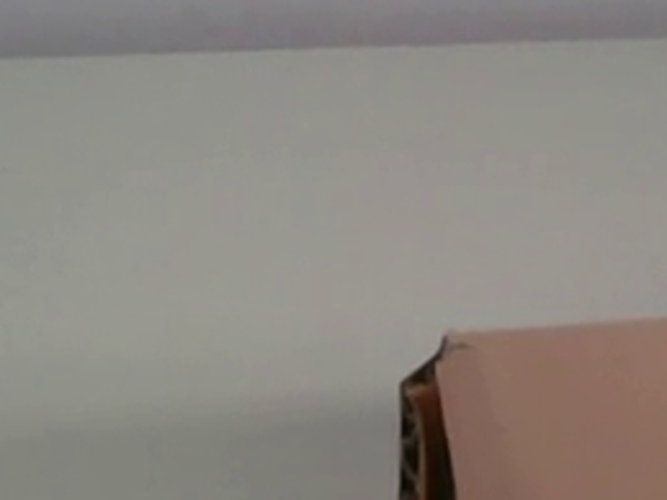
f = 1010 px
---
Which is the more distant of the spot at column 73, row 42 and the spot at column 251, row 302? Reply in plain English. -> the spot at column 73, row 42
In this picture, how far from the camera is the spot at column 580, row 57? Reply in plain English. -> It's roughly 20.9 inches from the lens.
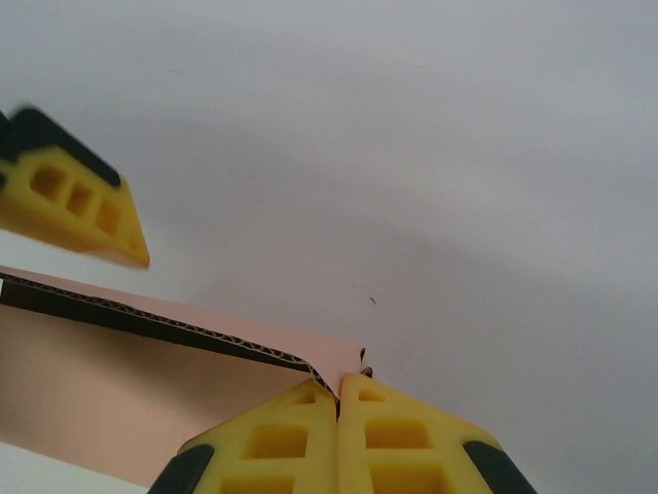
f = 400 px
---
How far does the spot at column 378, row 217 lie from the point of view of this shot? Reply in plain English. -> It's 9.7 inches away.
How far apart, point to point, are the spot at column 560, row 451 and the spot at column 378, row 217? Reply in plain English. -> They're about 5.9 inches apart.
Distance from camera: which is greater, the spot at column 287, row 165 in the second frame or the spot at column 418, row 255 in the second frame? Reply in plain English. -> The spot at column 287, row 165 in the second frame.
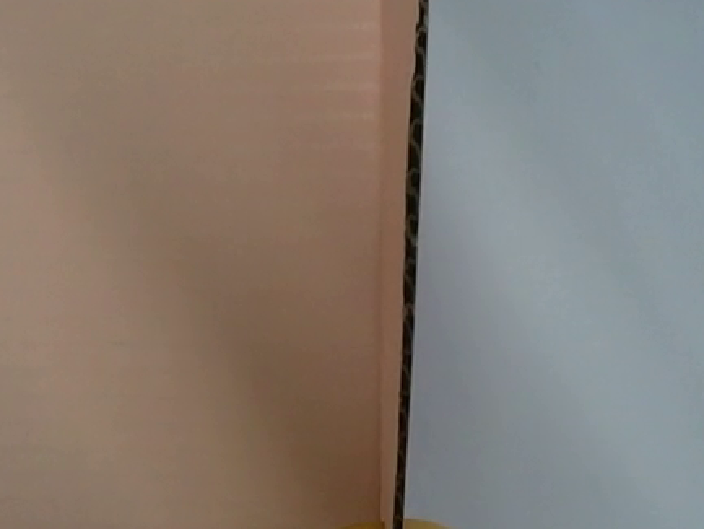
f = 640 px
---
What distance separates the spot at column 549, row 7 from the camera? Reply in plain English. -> Roughly 12.2 inches from the viewpoint.
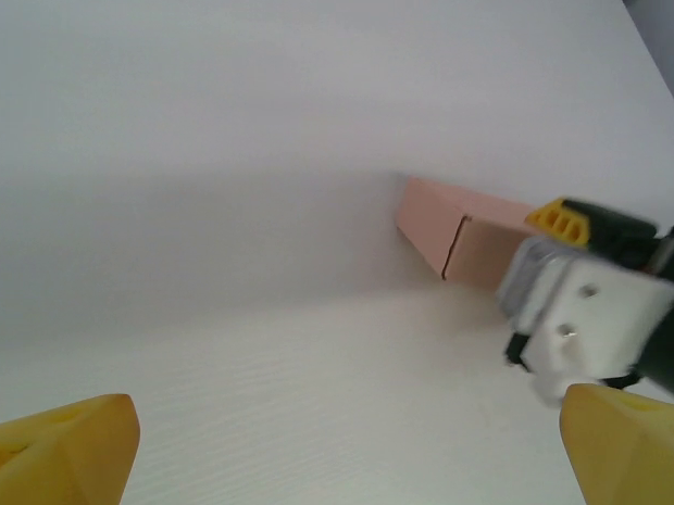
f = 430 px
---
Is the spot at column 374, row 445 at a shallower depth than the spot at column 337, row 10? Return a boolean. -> true
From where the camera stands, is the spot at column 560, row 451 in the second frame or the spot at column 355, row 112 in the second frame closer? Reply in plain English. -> The spot at column 560, row 451 in the second frame is nearer.
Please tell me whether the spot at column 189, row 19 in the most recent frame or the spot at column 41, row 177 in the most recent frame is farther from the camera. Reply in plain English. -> My answer is the spot at column 189, row 19 in the most recent frame.
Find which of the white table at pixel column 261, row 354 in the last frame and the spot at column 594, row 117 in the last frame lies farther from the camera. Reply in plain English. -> The spot at column 594, row 117 in the last frame, by depth.
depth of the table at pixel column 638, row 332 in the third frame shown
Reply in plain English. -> 10.7 inches.
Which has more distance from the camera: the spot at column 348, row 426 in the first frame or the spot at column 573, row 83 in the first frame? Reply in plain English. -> The spot at column 573, row 83 in the first frame is farther.
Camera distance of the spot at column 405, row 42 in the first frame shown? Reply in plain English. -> Looks like 21.8 inches.
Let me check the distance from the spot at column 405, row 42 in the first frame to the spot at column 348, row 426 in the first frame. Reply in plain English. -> approx 11.1 inches
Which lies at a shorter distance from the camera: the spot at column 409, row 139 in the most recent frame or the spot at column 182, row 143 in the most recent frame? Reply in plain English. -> The closer one is the spot at column 182, row 143 in the most recent frame.
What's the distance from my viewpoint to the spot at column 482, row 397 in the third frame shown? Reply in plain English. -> I'd estimate 8.5 inches.
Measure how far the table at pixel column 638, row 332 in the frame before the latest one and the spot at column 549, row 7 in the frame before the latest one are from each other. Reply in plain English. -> ~6.3 inches
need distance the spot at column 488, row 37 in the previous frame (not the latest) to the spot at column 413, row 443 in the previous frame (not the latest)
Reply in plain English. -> Close to 7.0 inches.
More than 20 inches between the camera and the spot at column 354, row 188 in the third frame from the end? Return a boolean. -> false
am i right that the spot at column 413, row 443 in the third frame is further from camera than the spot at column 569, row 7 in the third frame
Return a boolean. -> false
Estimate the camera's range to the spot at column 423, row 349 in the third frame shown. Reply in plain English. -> I'd say 8.2 inches.
